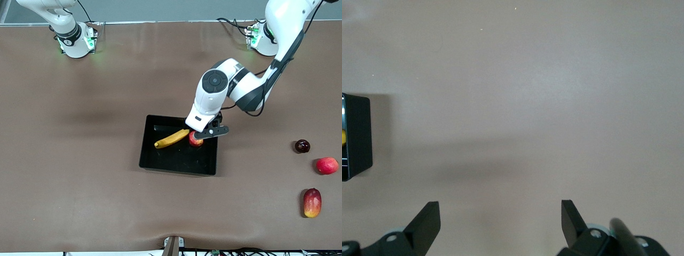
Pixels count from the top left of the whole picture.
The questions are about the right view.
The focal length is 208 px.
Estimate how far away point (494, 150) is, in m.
0.637
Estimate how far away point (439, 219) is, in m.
0.157
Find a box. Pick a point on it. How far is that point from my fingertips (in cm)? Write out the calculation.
Where the fingertips would meet: at (500, 203), depth ≈ 16.4 cm
Box: at (356, 136), depth ≈ 57.4 cm
Forward = object depth - fingertip depth = 57.4 - 16.4 = 41.0 cm
Right of the fingertips ≈ -43.1 cm
Down from the fingertips ≈ -3.7 cm
Straight-line distance = √(forward² + right² + down²) = √(41.0² + (-43.1)² + (-3.7)²) = 59.6 cm
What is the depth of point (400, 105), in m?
0.634
